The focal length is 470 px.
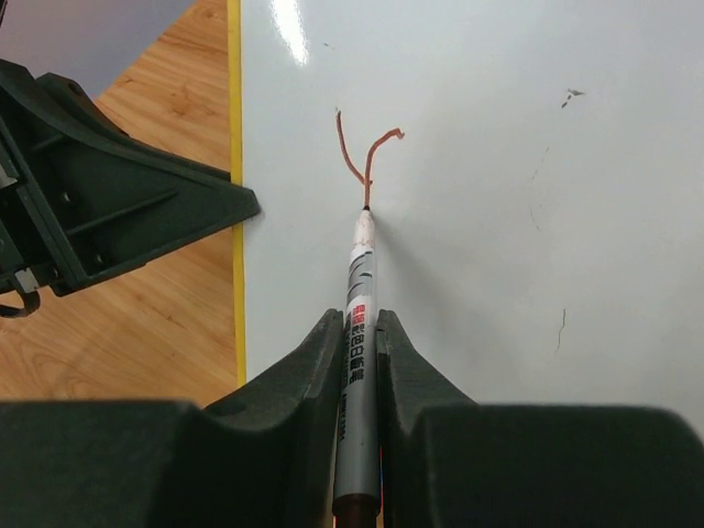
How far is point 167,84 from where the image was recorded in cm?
52.1

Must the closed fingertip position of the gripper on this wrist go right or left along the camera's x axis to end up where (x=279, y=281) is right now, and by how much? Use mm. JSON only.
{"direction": "left", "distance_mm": 38}

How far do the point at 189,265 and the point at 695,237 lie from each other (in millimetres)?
365

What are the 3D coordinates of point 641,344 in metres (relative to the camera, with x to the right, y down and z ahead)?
(0.108, 0.030, 0.169)

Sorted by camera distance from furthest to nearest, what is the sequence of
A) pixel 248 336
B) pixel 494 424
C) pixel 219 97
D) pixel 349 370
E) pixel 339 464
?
pixel 219 97
pixel 248 336
pixel 349 370
pixel 339 464
pixel 494 424

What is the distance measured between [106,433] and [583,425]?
0.034 metres

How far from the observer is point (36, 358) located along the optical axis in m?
0.405

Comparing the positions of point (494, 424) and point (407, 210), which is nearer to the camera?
point (494, 424)

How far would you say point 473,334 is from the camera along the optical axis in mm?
197

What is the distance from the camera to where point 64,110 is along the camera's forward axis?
0.699 feet

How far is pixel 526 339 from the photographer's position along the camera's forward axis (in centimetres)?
18.8

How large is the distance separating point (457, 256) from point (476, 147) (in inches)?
1.72

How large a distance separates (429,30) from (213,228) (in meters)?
0.122

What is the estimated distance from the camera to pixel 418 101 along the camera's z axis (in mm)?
169

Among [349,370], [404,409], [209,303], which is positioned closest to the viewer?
[404,409]

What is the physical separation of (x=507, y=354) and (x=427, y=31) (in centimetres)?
12.9

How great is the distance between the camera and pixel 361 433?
100mm

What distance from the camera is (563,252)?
167mm

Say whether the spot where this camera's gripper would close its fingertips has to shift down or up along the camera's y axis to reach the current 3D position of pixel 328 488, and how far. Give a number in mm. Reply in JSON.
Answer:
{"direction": "down", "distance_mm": 28}

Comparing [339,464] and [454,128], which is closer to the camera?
[339,464]

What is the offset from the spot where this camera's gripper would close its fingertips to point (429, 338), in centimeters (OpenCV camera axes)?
(3.1, 1.4, 5.7)

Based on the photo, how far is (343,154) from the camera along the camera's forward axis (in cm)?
19.2

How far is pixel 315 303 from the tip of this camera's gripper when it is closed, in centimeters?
7.8

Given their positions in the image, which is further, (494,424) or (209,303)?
(209,303)

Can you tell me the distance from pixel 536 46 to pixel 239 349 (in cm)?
20.3

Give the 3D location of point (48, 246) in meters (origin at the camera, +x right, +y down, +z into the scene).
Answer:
(-0.127, -0.007, 0.206)

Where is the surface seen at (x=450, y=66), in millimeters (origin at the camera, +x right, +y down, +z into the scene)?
(34, -67, 157)
